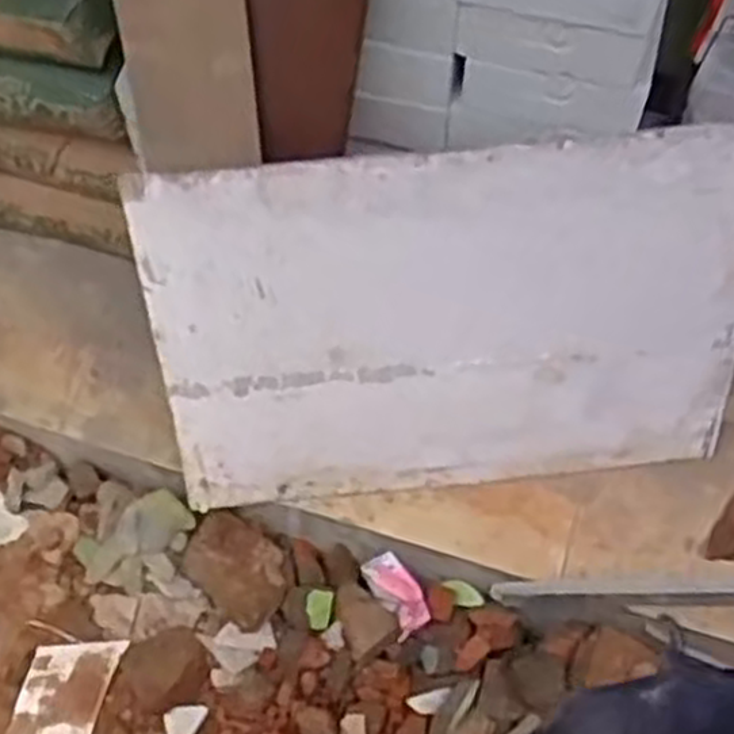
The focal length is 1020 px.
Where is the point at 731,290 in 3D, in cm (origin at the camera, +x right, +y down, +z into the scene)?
(48.6, -10.2, 139.4)

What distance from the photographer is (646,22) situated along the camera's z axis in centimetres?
108.8

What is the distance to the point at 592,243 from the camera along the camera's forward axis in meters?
1.30

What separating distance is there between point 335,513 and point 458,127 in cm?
60.1

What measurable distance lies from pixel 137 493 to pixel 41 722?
0.37 meters

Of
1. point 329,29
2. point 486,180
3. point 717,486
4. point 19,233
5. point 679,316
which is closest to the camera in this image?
point 329,29

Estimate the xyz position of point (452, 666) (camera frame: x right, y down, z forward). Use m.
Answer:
(0.124, 0.438, 1.486)

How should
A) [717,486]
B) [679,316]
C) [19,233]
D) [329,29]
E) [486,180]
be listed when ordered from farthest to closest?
[19,233], [717,486], [679,316], [486,180], [329,29]

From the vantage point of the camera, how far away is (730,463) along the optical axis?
160.4 cm

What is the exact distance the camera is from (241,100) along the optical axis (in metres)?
1.12

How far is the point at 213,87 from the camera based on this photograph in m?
1.11

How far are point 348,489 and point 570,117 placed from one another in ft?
2.05

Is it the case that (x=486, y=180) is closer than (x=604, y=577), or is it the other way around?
(x=486, y=180)

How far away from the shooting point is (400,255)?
1273mm

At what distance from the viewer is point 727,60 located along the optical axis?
1657mm

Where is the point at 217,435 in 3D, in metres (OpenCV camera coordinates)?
(-0.211, 0.096, 1.423)

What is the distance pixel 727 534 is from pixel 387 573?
818 millimetres

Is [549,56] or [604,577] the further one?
[604,577]

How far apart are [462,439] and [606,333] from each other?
0.26 meters

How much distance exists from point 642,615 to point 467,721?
0.28 m

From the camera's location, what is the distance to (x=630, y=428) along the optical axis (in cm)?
152.3

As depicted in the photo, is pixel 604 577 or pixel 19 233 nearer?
pixel 604 577

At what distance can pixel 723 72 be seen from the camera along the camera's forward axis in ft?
5.53
